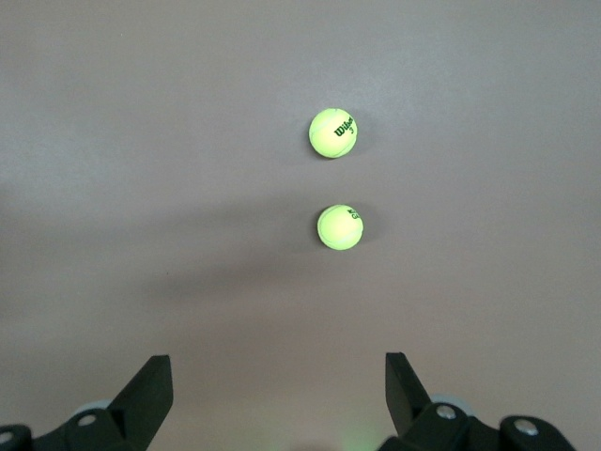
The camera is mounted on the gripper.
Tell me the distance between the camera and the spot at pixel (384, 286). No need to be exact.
Approximately 602mm

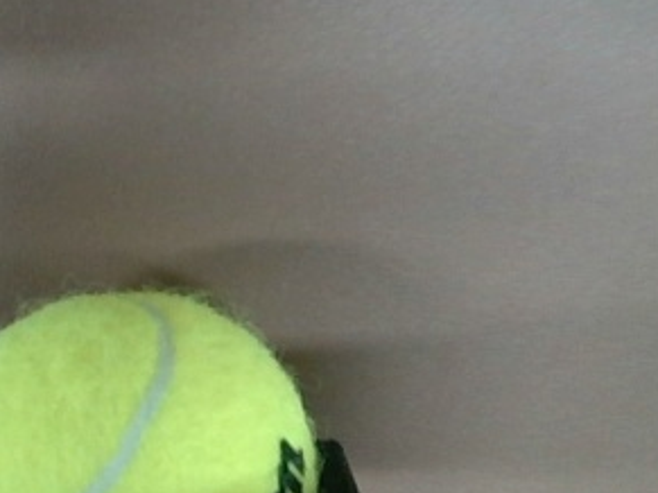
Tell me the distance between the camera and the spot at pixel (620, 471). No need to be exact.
Approximately 198mm

